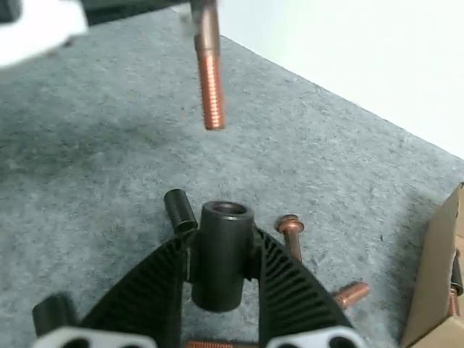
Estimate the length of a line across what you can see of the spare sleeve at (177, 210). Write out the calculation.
Actual span ≈ 1.7 cm
Edges: (168, 214), (190, 206)
Span in the image = sqrt((190 - 168)^2 + (214 - 206)^2) = 23 px
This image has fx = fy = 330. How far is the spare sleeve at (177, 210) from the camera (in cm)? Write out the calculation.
Distance = focal length * actual span / span in the image = 330 * 1.7 / 23 = 24.4 cm
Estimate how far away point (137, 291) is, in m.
0.088
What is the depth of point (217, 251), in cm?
11.3
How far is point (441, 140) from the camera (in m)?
0.415
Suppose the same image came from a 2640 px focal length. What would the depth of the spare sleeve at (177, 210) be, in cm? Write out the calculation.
Distance = focal length * actual span / span in the image = 2640 * 1.7 / 23 = 195.1 cm
